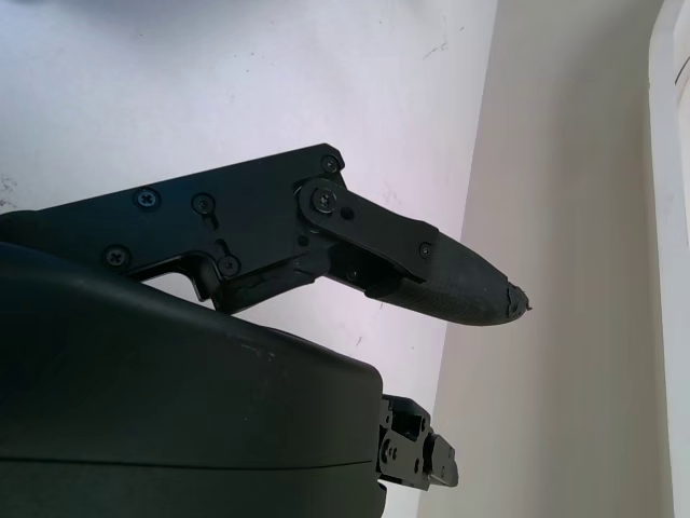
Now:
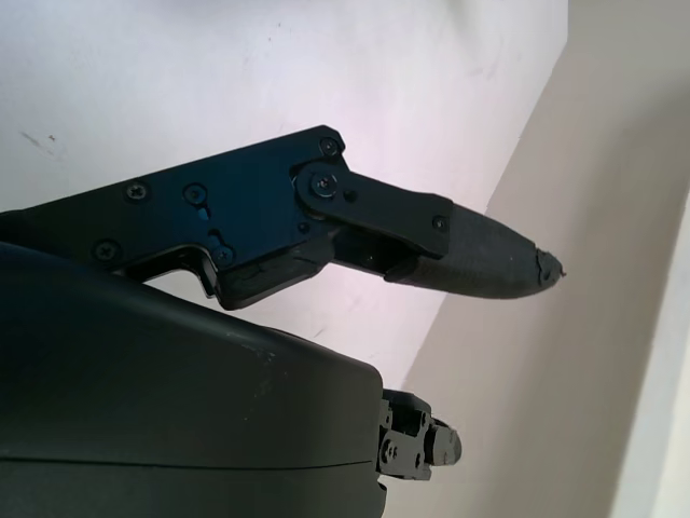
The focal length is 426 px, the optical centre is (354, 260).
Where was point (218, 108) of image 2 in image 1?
[219, 153]
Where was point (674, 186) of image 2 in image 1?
[636, 121]
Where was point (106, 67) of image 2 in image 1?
[110, 140]
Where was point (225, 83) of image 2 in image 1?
[220, 127]
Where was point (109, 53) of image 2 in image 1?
[110, 125]
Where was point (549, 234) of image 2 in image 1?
[534, 196]
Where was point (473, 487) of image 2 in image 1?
[534, 455]
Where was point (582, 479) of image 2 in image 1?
[635, 417]
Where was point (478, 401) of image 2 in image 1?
[514, 372]
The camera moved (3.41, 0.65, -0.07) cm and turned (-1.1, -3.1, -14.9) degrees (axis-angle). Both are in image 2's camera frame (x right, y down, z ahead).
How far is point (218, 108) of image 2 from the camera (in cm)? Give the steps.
Match in image 1: (219, 153)
Lens distortion: small
With the camera's turn undone = (219, 153) rotated by (1.1, 3.1, 14.9) degrees = (276, 118)
Disparity in x = 276 - 218 = 58 px
Pixels from centre = 276 - 354 = -78 px
Depth = (focal length * move right - pixels from centre * move ahead) / disparity = (426 * 3.41 - (-78) * (-0.07)) / 58 = (1452.66 - 5.46) / 58 = 1447.2 / 58 = 25.0 cm
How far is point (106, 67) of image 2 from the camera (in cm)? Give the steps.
Match in image 1: (110, 140)
Lens distortion: small
With the camera's turn undone = (110, 140) rotated by (1.1, 3.1, 14.9) degrees = (177, 80)
Disparity in x = 177 - 106 = 71 px
Pixels from centre = 177 - 354 = -177 px
Depth = (focal length * move right - pixels from centre * move ahead) / disparity = (426 * 3.41 - (-177) * (-0.07)) / 71 = (1452.66 - 12.39) / 71 = 1440.27 / 71 = 20.3 cm
